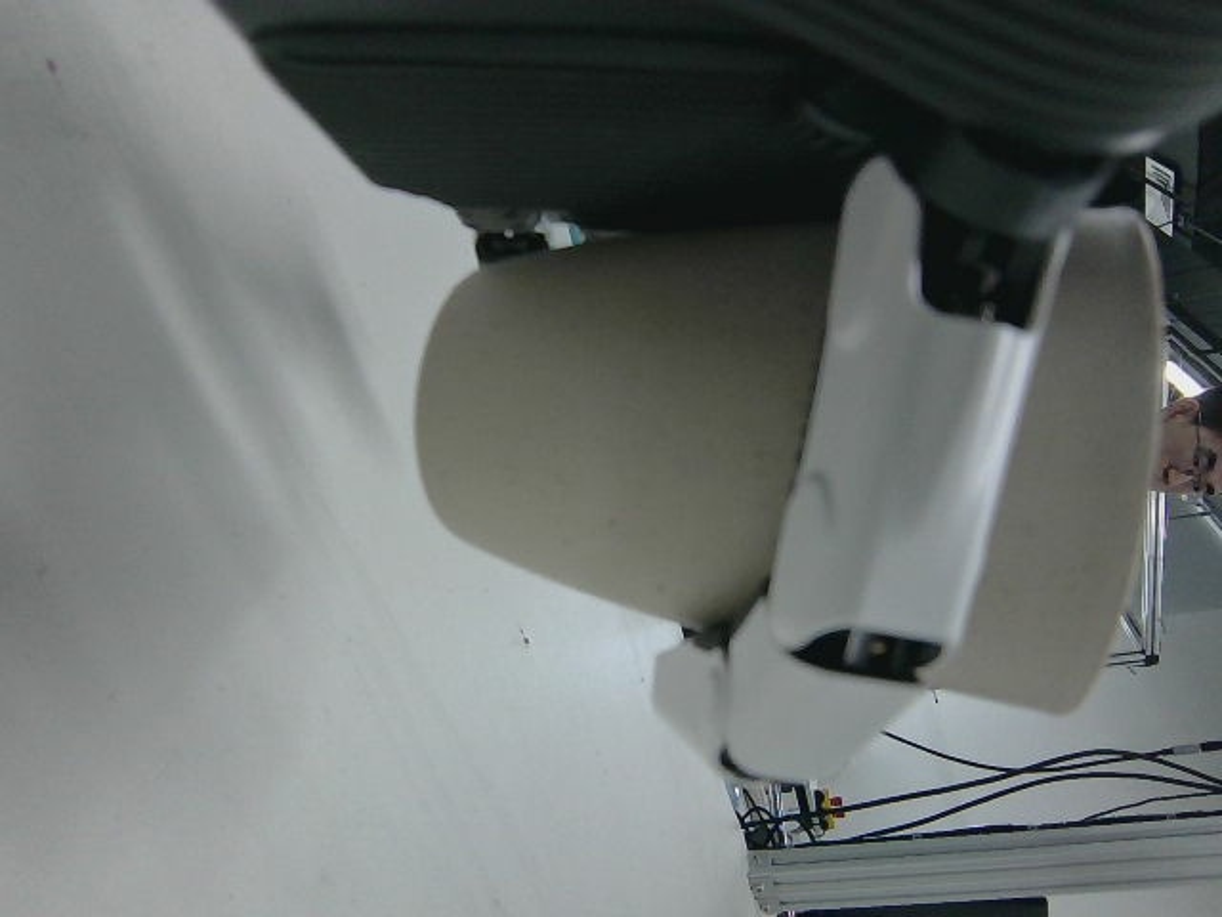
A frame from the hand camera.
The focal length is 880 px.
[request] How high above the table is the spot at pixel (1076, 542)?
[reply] 171 mm.
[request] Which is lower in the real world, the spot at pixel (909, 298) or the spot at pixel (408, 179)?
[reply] The spot at pixel (408, 179).
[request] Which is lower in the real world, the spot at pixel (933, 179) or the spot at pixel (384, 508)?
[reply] The spot at pixel (384, 508).
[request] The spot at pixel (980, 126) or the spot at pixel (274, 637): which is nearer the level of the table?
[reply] The spot at pixel (274, 637).
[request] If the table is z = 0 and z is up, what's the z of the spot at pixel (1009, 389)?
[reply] 163 mm.
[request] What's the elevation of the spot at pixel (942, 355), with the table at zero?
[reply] 158 mm.
